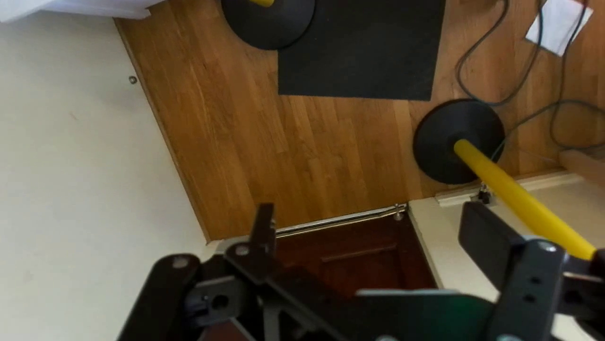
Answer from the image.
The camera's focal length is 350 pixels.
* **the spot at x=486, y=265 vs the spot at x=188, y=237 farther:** The spot at x=188, y=237.
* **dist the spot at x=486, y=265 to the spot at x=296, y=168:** 1.40 meters.
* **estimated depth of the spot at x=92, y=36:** 1.23 meters.
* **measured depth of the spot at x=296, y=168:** 1.53 meters.
